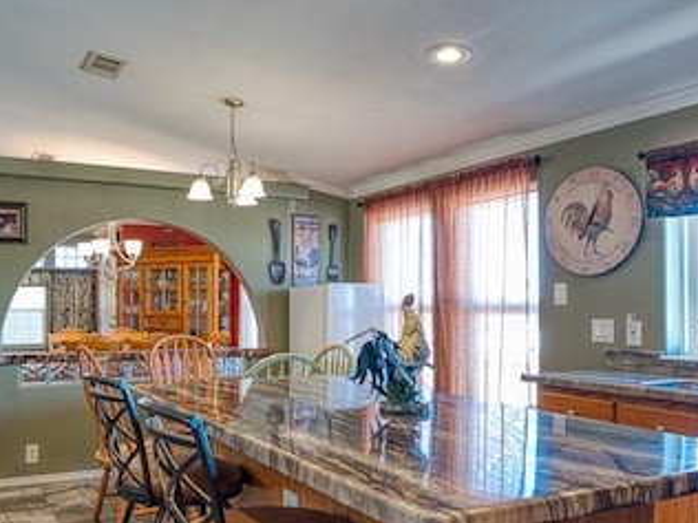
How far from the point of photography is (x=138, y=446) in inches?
70.6

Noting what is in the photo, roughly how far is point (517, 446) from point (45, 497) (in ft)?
11.1

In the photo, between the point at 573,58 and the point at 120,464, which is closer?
the point at 120,464

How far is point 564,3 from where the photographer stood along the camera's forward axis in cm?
273

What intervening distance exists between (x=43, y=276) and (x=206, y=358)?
208 inches

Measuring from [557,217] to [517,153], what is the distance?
514mm

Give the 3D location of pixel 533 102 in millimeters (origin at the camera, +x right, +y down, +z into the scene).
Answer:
(910, -794, 3695)

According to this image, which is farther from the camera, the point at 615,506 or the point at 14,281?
the point at 14,281

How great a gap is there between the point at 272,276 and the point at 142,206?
46.9 inches

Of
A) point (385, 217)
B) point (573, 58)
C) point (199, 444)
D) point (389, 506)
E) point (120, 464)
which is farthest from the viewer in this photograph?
point (385, 217)

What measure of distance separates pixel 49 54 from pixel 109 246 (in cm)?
410

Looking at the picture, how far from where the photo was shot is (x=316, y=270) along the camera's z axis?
18.3 feet

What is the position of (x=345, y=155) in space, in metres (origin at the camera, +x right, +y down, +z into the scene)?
(-0.05, -0.74, 4.87)

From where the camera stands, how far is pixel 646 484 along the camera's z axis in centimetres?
124

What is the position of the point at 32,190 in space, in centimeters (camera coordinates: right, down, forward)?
(-217, -49, 432)

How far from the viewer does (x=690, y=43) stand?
3006 mm

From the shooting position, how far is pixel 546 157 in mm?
4090

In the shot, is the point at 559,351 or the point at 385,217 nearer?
the point at 559,351

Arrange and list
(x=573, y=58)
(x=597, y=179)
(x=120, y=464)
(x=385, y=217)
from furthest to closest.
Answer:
(x=385, y=217), (x=597, y=179), (x=573, y=58), (x=120, y=464)

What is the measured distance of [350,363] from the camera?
12.8 feet

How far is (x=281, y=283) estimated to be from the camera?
5354 mm

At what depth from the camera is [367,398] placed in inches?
89.9

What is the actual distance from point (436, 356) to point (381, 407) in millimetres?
2701
